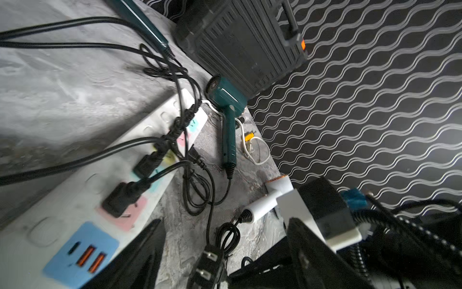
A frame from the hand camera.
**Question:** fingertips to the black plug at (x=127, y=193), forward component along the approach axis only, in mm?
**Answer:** 45

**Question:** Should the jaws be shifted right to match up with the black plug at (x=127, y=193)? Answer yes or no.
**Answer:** No.

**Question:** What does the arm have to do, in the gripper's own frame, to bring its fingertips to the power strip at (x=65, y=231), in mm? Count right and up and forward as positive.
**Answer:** -120, -25, 15

